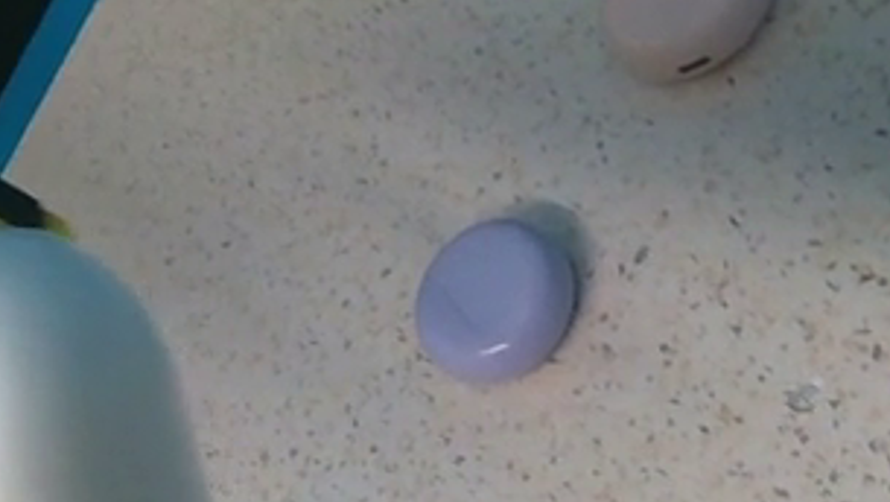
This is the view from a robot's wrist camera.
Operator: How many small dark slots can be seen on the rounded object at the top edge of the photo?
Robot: Just one
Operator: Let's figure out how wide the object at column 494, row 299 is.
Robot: About 4.7 cm.
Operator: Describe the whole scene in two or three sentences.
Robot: A smooth, rounded lavender object rests on a pale speckled surface. Part of another rounded, pinkish-grey object with a small dark slot shows at the top edge. A blurry, pale bluish rounded shape fills the lower left, and a blue strip crosses the upper left corner.
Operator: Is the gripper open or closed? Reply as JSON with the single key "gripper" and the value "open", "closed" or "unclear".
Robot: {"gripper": "unclear"}
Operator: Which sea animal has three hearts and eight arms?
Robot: The octopus has three hearts and eight arms.
